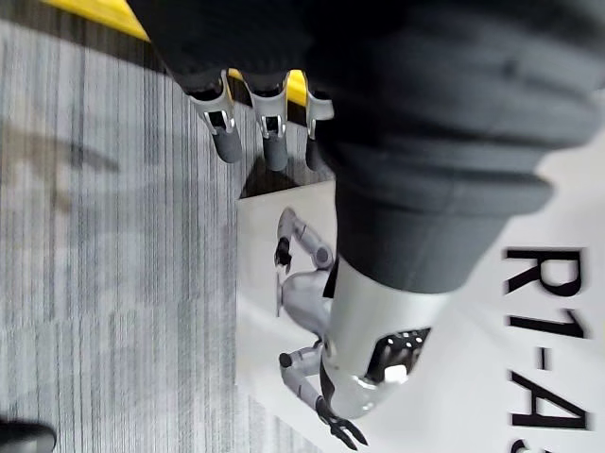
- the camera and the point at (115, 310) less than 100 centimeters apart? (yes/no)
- yes
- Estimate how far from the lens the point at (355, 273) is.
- approx. 7.5 centimeters
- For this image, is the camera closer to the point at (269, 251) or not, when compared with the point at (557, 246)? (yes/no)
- no
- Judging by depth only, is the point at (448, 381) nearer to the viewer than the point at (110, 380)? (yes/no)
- yes
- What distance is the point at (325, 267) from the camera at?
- approx. 45.2 centimeters
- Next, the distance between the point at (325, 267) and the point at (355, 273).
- approx. 37.9 centimeters
